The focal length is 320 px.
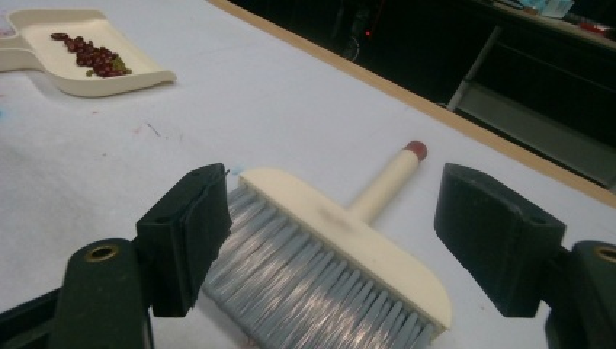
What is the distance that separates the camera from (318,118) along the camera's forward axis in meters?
0.352

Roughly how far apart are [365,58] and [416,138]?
1.777m

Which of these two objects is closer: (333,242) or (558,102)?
(333,242)

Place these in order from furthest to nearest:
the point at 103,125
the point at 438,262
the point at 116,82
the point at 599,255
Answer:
the point at 116,82 → the point at 103,125 → the point at 438,262 → the point at 599,255

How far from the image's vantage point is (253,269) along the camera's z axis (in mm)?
181

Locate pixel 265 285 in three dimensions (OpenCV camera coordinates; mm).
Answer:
(-24, 62, 176)

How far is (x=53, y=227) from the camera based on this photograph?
18.8 centimetres

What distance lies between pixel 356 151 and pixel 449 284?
0.148 m

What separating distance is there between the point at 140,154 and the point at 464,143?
0.351 metres

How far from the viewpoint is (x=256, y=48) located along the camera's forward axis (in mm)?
458

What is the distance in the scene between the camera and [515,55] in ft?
4.452

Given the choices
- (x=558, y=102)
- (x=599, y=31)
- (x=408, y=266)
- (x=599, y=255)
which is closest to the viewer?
(x=599, y=255)

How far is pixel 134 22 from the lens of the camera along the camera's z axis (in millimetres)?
432

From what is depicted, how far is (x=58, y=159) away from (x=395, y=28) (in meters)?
1.881

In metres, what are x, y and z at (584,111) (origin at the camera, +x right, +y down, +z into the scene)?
(1.155, -0.262, 1.306)

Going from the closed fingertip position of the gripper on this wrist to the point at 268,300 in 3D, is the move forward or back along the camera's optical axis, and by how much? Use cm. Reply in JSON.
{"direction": "forward", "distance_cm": 5.8}

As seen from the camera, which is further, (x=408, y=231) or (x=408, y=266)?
(x=408, y=231)

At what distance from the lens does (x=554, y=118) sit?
1.378 meters

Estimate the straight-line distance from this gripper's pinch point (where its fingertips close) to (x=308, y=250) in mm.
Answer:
94

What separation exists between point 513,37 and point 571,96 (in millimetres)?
347

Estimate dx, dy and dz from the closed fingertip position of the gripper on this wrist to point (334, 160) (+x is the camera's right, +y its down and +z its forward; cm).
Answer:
(1.7, -1.9, 18.8)

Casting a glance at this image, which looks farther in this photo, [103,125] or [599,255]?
[103,125]

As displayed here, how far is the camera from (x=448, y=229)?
92 millimetres

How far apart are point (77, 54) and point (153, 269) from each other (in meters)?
0.369

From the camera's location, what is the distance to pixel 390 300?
183 millimetres

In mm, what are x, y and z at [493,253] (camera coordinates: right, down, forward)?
(45, 19, 76)

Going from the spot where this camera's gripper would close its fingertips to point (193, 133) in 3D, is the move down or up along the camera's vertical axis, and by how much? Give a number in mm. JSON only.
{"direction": "up", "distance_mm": 44}
